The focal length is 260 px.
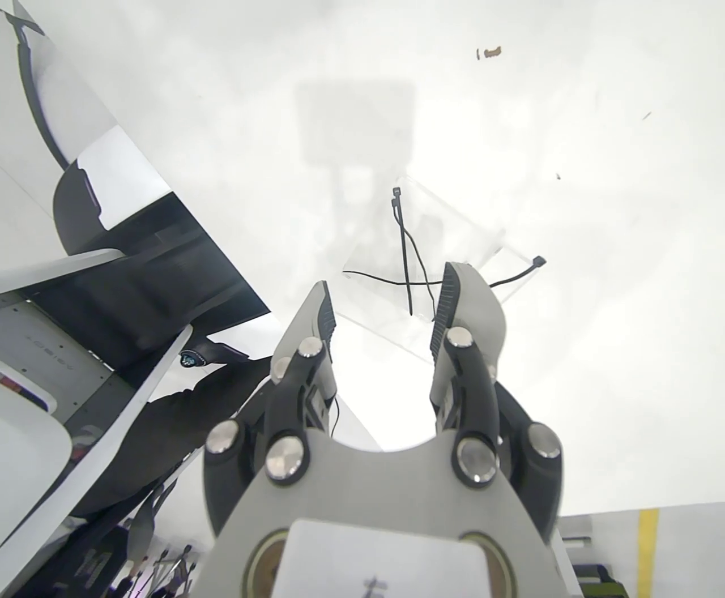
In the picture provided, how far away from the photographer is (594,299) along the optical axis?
0.189 meters

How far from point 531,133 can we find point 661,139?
7.1cm

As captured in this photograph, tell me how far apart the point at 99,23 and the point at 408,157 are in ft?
0.596

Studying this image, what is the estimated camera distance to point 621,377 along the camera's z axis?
0.730 feet

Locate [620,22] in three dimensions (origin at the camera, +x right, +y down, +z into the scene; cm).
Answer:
(11.2, -12.2, 11.9)

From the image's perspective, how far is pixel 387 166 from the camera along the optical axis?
15.7 cm

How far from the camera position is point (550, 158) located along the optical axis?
0.148m

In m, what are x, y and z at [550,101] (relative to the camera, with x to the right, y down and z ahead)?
(0.089, -0.096, 0.135)

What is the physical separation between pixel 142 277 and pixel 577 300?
69.4 centimetres

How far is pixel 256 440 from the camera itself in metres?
0.070

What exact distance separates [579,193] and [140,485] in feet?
3.341

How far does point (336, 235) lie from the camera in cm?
18.2

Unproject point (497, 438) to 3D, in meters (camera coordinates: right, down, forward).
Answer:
(0.028, 0.039, 0.062)

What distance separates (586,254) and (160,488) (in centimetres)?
109.7

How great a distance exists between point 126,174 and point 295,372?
0.665 metres

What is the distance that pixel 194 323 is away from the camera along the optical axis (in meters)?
0.614

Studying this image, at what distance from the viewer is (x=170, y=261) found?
52.7 cm

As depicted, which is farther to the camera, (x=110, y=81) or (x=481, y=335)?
(x=110, y=81)

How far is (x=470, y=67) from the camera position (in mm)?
132

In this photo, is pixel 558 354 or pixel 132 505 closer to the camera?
pixel 558 354

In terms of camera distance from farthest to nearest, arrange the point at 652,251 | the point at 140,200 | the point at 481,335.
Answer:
the point at 140,200 > the point at 652,251 > the point at 481,335

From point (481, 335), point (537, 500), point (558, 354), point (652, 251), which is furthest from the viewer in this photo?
point (558, 354)

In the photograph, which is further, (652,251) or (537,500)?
(652,251)
